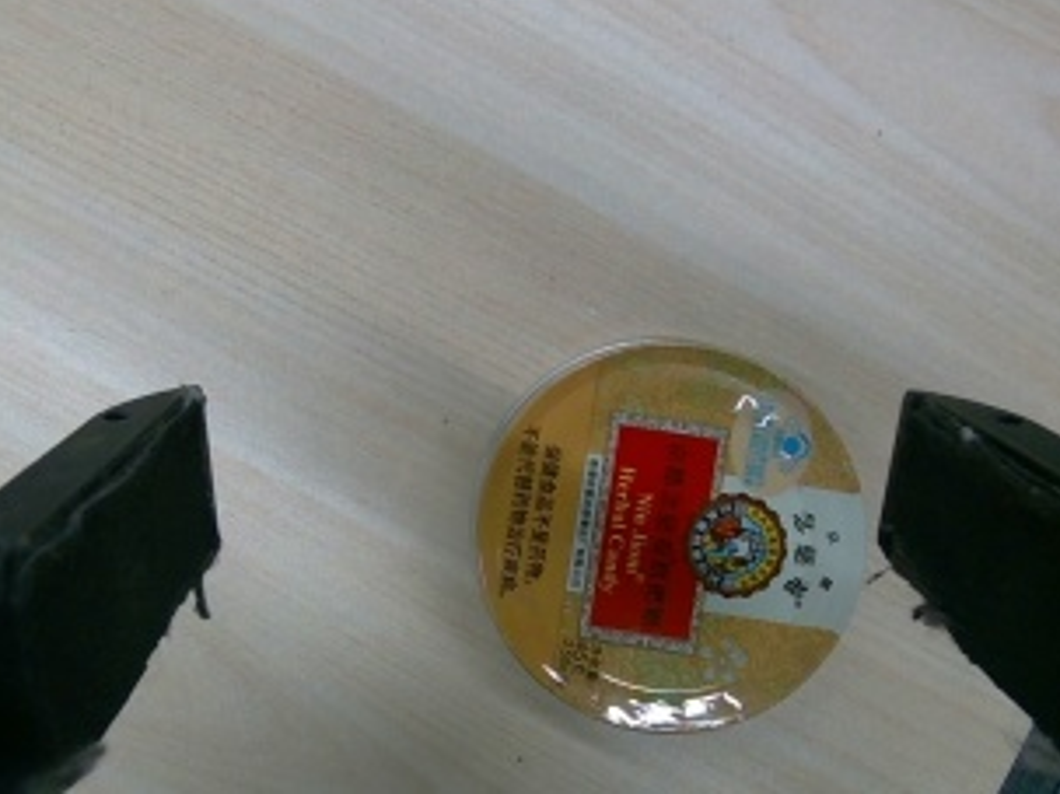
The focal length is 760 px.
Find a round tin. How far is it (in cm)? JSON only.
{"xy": [669, 505], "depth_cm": 12.8}
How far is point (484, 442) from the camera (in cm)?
15.6
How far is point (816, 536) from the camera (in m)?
0.128
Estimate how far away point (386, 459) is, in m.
0.157
